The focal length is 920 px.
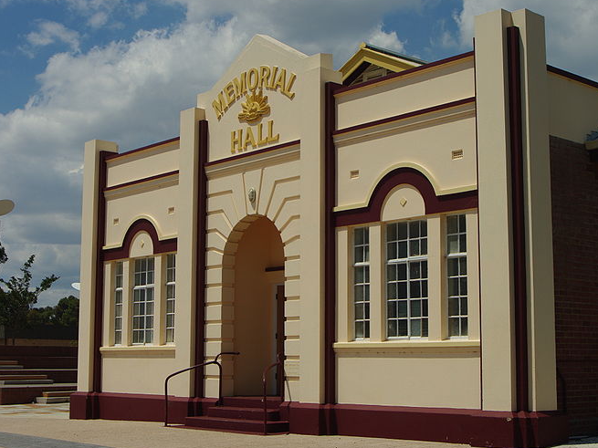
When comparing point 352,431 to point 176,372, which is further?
point 176,372

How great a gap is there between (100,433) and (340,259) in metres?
5.41

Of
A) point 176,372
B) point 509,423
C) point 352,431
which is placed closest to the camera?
point 509,423

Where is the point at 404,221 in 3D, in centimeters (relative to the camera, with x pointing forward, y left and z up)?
(1497, -174, 4)

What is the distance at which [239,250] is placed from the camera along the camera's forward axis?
18860 mm

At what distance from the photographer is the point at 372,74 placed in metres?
21.8

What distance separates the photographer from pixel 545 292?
13140mm

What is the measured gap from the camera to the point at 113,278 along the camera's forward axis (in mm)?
21696

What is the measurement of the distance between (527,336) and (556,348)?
0.88m

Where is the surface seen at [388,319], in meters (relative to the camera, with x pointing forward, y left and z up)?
(15.15, -1.48, -1.59)

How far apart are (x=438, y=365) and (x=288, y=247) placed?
4070 millimetres

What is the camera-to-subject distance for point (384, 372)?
14.9 m

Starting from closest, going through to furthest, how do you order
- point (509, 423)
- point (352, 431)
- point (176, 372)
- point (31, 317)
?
point (509, 423)
point (352, 431)
point (176, 372)
point (31, 317)

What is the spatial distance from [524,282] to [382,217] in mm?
2988

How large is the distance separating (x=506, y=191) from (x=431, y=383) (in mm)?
3244

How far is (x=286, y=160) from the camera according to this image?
56.5 ft

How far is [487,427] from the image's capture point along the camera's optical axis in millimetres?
12961

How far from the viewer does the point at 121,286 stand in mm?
21504

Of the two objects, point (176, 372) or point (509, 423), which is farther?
point (176, 372)

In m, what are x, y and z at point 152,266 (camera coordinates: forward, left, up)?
(20.70, 3.31, -0.97)

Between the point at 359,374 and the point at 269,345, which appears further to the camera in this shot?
the point at 269,345

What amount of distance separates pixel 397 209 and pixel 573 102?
3.33m

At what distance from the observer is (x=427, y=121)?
48.3 ft
